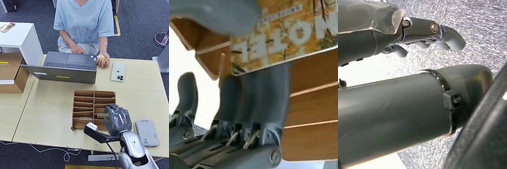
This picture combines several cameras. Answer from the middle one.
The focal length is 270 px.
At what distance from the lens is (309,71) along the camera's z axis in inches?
6.65

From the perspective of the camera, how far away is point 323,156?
0.192 metres

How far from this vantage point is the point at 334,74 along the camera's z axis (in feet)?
0.519

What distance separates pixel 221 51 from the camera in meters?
0.182

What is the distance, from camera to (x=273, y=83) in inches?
5.43

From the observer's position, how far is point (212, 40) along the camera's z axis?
0.160m

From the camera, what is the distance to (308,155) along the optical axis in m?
0.198

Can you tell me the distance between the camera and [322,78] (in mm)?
162

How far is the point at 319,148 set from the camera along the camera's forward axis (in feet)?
0.642
